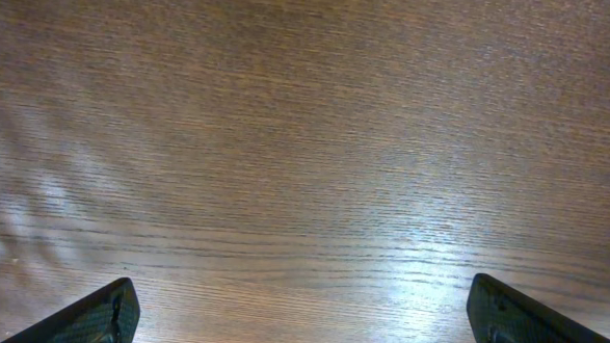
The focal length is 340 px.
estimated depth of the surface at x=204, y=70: 0.149 meters
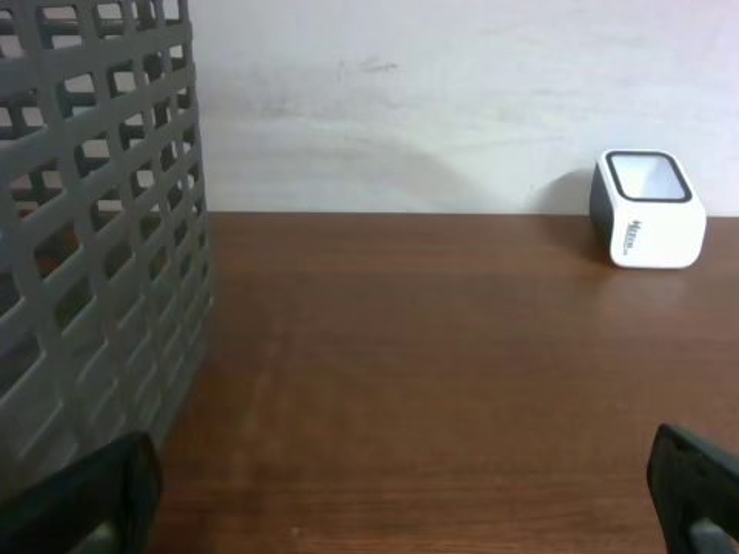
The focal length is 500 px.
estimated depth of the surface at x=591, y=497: 0.271 meters
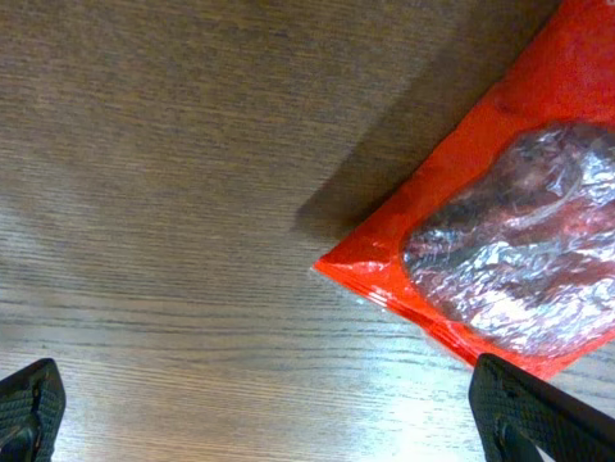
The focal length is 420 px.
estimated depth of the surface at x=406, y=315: 0.171 meters
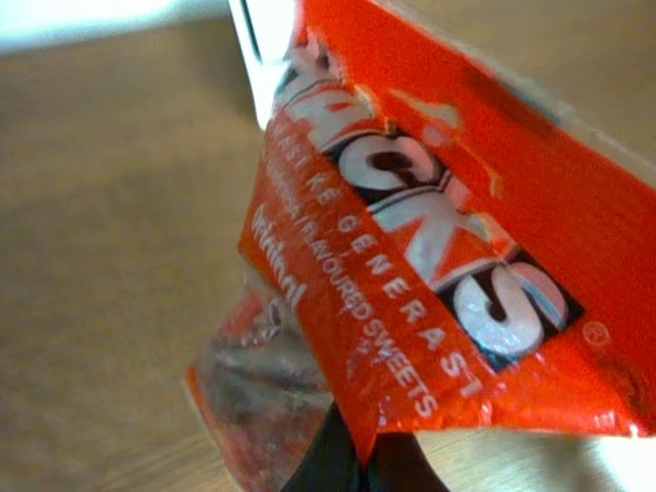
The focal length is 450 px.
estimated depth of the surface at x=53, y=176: 0.421 meters
